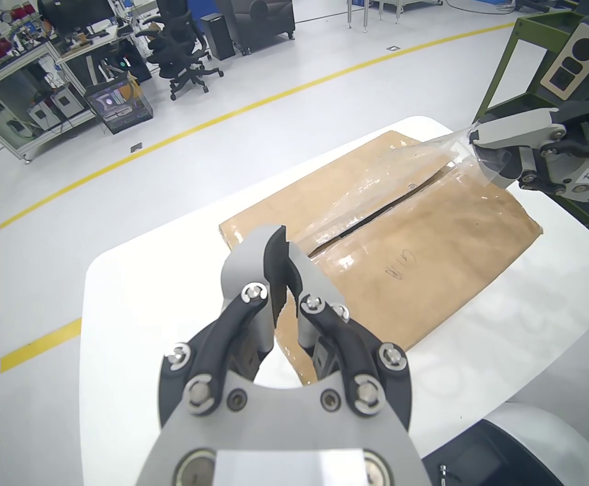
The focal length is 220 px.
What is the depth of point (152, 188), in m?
1.63
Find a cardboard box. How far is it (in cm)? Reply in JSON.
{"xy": [410, 233], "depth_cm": 24.5}
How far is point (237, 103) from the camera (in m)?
2.13
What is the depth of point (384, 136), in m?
0.34
